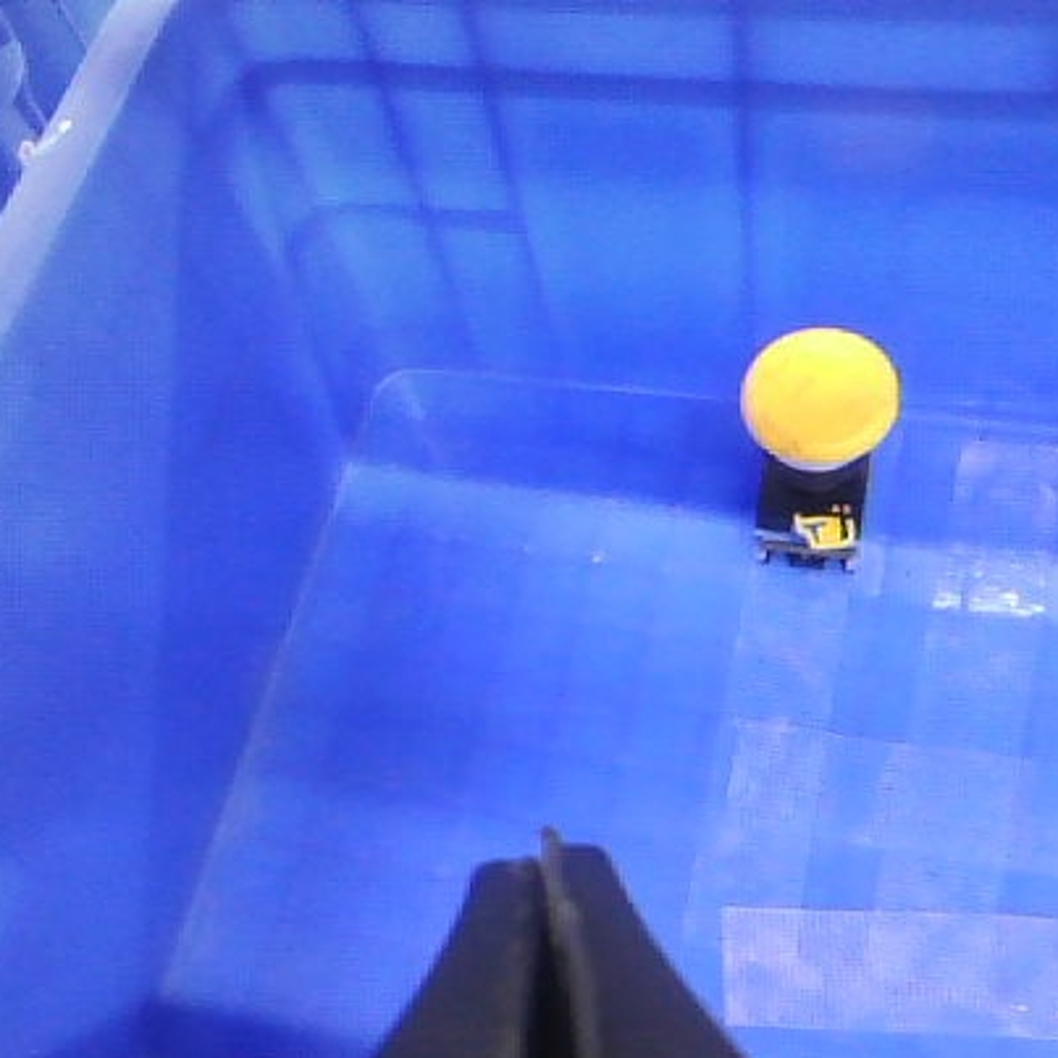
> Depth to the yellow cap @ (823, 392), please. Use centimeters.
Its depth is about 32.4 centimeters.
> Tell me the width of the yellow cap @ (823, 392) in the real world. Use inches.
Something like 1.5 inches.
